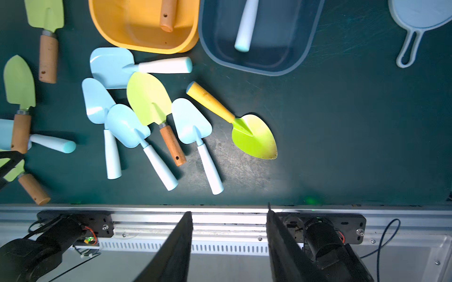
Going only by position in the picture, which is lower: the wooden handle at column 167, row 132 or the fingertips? the fingertips
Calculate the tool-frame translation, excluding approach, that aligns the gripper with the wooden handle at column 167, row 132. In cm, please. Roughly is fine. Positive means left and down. (13, 5)
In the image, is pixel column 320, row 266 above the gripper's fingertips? no
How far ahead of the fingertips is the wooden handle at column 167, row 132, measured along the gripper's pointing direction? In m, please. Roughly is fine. 0.22
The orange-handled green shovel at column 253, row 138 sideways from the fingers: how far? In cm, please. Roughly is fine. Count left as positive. -5
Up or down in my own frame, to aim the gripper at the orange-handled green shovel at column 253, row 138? down
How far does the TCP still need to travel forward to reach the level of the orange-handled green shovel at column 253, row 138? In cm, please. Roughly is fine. 23
